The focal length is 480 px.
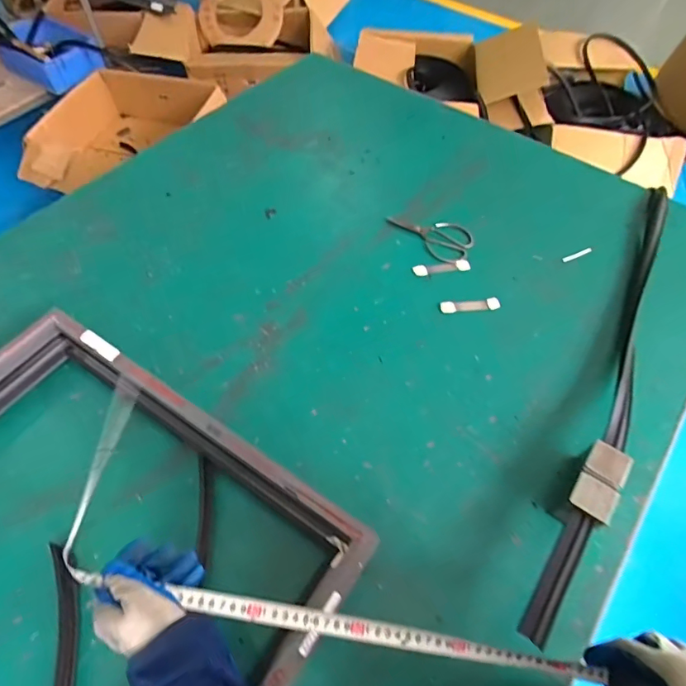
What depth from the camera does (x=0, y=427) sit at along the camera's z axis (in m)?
0.739

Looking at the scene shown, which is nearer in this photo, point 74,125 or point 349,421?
point 349,421

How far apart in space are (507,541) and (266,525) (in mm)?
340

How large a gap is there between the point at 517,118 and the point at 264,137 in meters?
1.322

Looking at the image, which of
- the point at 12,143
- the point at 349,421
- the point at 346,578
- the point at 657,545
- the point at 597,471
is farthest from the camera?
the point at 12,143

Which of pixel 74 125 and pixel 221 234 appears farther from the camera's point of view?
pixel 74 125

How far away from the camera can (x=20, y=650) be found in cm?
57.0

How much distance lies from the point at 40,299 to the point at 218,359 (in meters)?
0.364

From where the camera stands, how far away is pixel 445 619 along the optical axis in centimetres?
62.4

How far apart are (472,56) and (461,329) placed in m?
1.800

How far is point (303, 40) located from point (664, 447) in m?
2.594

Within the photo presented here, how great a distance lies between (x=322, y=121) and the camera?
121.0 centimetres

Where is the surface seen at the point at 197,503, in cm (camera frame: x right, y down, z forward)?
(-20.2, 22.4, 66.6)

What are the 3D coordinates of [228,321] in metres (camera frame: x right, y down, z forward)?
(-0.199, -0.038, 0.832)

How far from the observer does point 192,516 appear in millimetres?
659

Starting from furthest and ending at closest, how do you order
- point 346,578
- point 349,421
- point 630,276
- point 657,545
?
point 657,545
point 630,276
point 349,421
point 346,578

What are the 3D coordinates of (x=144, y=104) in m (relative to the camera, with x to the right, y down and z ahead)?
(-0.940, -1.128, 2.259)

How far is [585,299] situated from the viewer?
2.824ft

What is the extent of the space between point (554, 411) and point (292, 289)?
497 mm

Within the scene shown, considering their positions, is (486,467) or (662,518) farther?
(662,518)

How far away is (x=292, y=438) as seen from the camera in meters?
0.744

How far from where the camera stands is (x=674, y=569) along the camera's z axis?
1.397 meters

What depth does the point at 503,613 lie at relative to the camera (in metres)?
0.627
